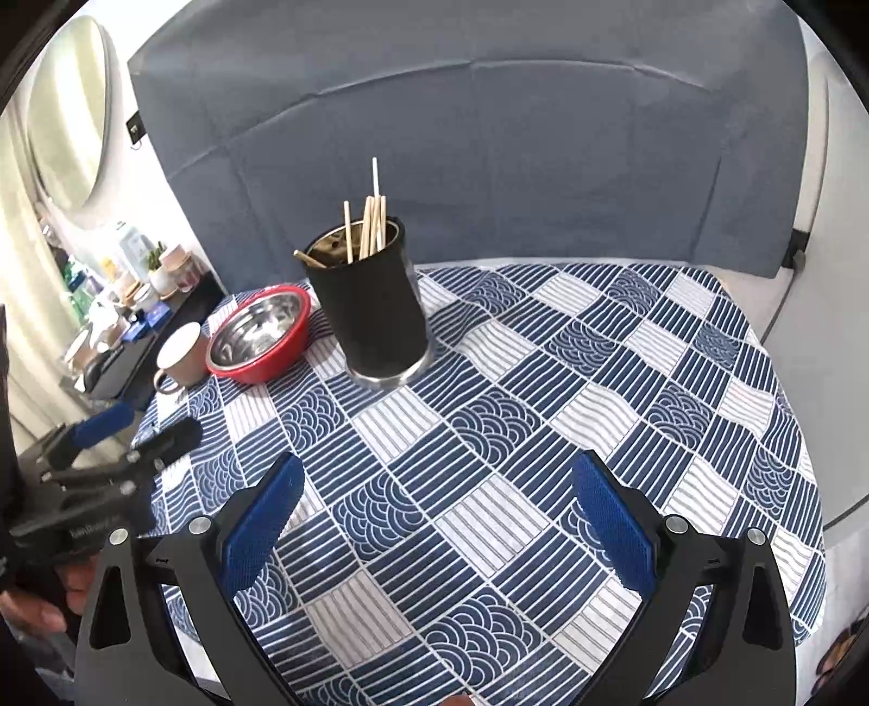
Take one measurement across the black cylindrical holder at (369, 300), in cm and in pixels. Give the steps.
Real size: about 9.8 cm
Edge pixels: (326, 316), (417, 294)
Size in pixels = sqrt((417 - 326)^2 + (316 - 294)^2) = 94 px
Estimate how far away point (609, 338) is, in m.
0.380
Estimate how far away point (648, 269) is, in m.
0.440
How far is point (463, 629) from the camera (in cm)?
20.5
